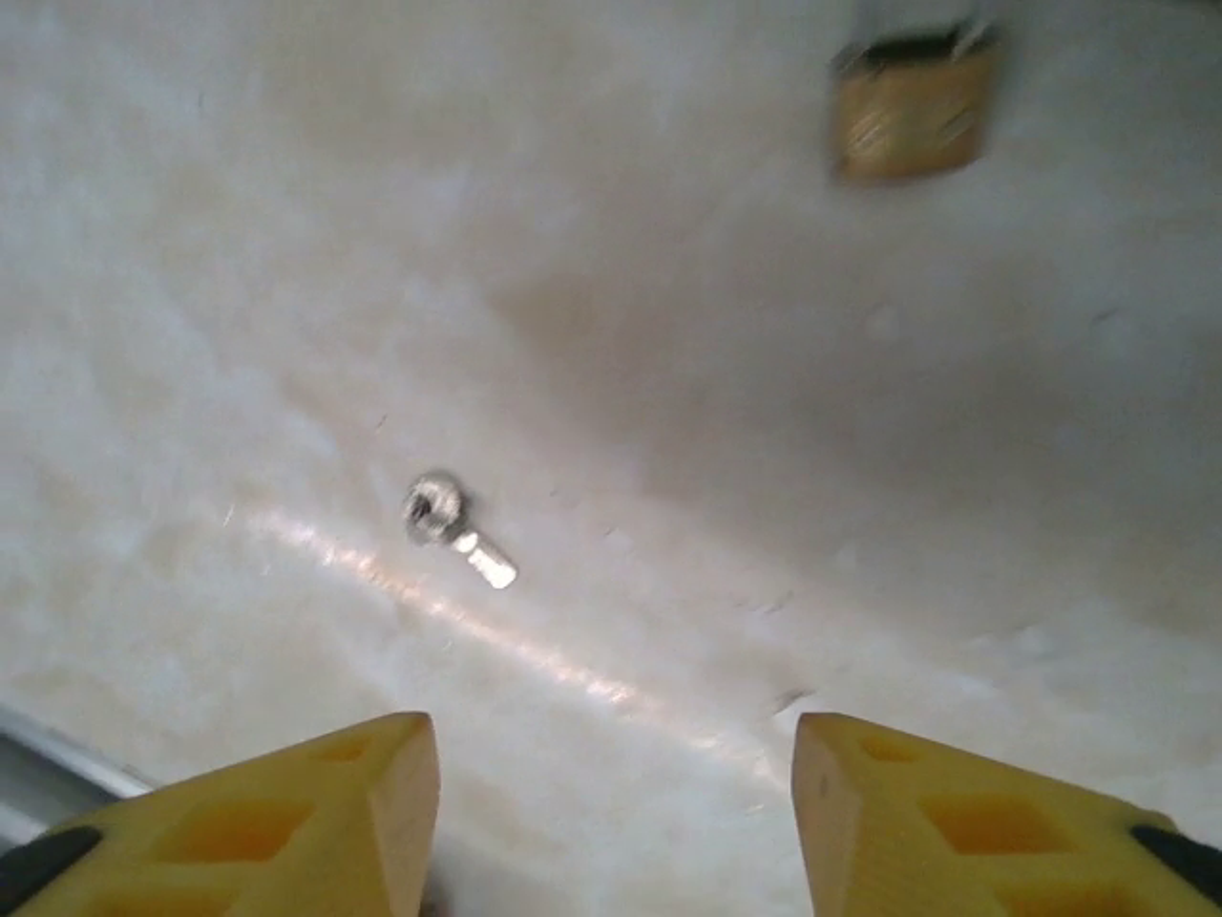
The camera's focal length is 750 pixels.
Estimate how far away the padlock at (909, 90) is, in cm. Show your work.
Physical span ≈ 3.1 cm
Endpoints: (835, 90), (993, 90)
Span in pixels = 993 − 835 = 158 px
Depth = focal length × physical span / span in pixels = 750 × 3.1 / 158 = 14.7 cm
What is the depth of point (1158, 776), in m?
0.175
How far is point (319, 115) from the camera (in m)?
0.183
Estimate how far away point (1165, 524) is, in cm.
17.0
